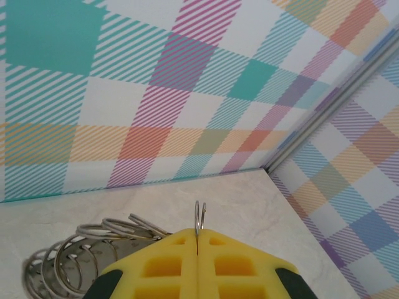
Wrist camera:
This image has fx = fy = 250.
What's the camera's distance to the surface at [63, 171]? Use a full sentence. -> In camera coordinates, the surface at [63, 171] has a depth of 17.2 in.
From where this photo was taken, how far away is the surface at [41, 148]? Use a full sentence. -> From where the picture was taken, the surface at [41, 148] is about 14.7 in away.
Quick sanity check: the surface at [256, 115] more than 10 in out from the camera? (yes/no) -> yes
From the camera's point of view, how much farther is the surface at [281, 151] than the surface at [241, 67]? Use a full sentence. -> From the camera, the surface at [281, 151] is more distant than the surface at [241, 67] by 16.3 in.
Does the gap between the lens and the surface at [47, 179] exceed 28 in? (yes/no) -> no
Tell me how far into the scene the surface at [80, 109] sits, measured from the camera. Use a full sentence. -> The photo places the surface at [80, 109] at a depth of 14.0 in.
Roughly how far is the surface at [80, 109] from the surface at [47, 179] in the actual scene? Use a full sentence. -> The Euclidean distance from the surface at [80, 109] to the surface at [47, 179] measures 6.4 in.
